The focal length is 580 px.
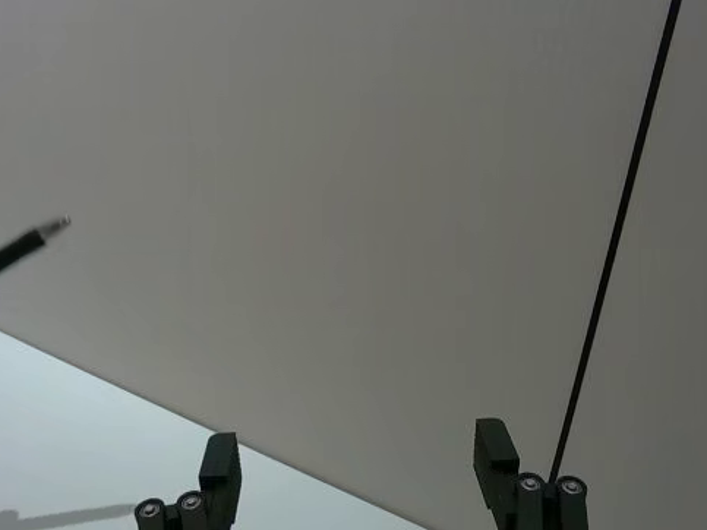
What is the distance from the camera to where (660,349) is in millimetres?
303

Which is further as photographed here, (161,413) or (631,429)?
(161,413)

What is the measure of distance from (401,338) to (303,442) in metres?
0.131

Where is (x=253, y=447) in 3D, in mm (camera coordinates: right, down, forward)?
(-82, 150, 471)

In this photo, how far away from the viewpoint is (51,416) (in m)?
0.483

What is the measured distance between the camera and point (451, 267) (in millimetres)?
349

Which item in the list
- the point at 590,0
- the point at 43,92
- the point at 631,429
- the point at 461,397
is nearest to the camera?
the point at 590,0

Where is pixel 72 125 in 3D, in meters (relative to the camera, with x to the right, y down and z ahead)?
(-0.240, -0.120, 0.487)

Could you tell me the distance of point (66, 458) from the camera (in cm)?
43.6

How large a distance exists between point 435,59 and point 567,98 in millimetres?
75

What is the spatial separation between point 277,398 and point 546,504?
329 millimetres

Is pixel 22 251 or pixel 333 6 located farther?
pixel 333 6

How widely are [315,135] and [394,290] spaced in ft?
0.368

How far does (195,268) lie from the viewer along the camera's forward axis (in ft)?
1.495

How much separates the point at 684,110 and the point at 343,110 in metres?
0.185

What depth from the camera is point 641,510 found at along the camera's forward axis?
12.93 inches

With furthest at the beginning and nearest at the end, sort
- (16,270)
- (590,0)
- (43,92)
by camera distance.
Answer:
(16,270)
(43,92)
(590,0)

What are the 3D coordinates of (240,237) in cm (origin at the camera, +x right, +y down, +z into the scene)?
(-8.3, -2.0, 42.5)

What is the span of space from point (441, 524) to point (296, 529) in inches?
3.98

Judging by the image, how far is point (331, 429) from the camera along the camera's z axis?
42.6 cm

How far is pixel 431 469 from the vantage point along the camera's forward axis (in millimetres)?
392

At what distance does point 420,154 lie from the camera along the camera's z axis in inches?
13.44
